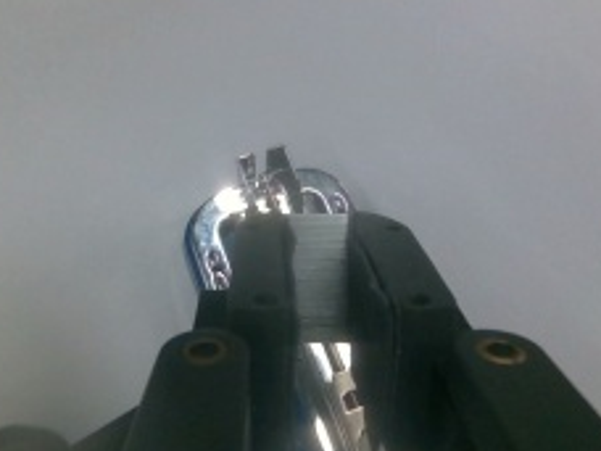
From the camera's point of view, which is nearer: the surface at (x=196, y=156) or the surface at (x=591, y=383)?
the surface at (x=591, y=383)
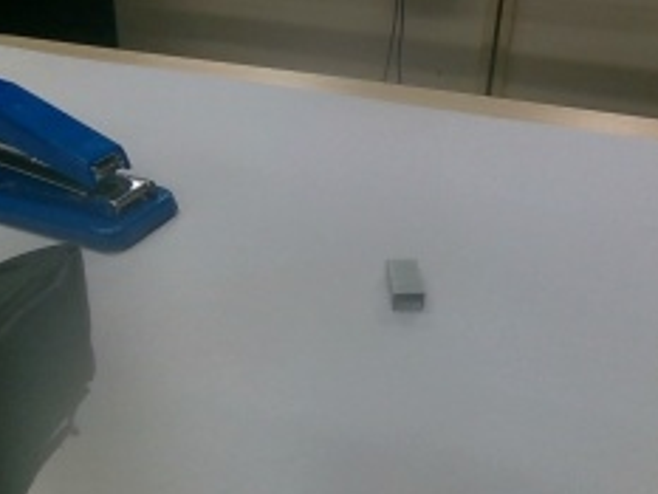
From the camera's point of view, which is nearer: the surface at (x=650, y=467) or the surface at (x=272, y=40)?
the surface at (x=650, y=467)
